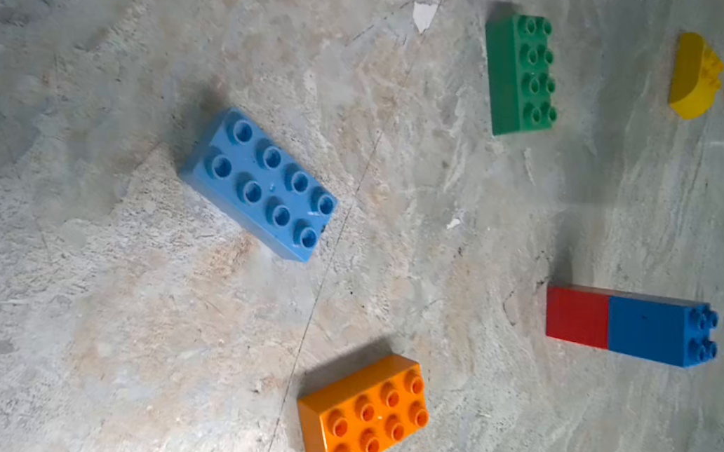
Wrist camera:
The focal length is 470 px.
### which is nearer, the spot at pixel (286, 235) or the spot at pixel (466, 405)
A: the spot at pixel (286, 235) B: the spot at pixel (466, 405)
A

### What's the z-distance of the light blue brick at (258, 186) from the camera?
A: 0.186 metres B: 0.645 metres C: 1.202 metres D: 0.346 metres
A

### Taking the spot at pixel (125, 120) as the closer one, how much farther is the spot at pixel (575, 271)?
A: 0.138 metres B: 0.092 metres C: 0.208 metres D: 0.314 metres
C

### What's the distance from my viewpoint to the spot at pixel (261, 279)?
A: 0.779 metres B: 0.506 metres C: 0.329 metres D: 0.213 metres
D

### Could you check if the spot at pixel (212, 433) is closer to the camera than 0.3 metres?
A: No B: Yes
B

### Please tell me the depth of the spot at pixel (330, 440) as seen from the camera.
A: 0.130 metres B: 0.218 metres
B

